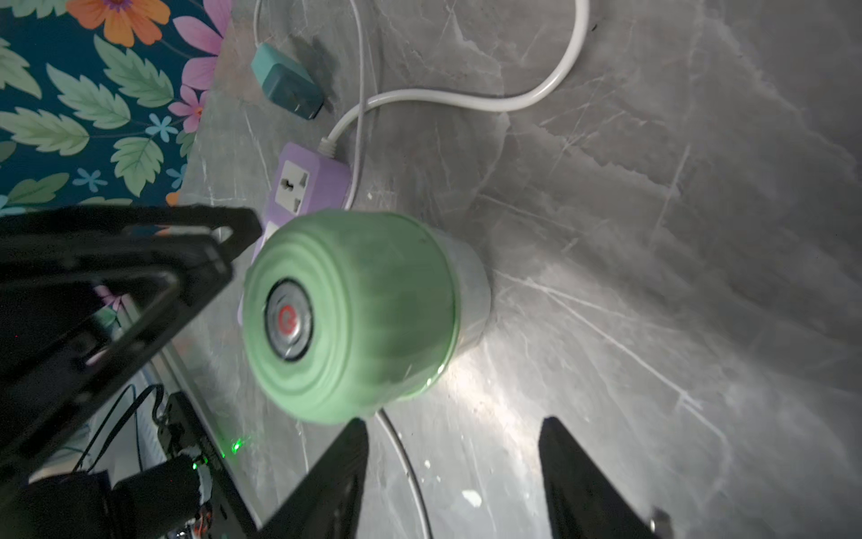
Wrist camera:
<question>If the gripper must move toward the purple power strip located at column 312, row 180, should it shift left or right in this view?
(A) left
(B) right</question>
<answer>(A)</answer>
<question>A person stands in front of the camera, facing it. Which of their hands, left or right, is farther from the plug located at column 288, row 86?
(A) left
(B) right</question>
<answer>(A)</answer>
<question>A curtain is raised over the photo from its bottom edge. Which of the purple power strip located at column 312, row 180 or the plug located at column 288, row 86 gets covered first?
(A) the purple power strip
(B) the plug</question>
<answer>(A)</answer>
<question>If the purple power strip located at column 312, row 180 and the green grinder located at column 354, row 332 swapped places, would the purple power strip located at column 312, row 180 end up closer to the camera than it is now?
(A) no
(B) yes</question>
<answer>(B)</answer>
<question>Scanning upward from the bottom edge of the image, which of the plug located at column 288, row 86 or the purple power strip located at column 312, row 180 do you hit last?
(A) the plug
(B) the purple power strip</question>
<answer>(A)</answer>
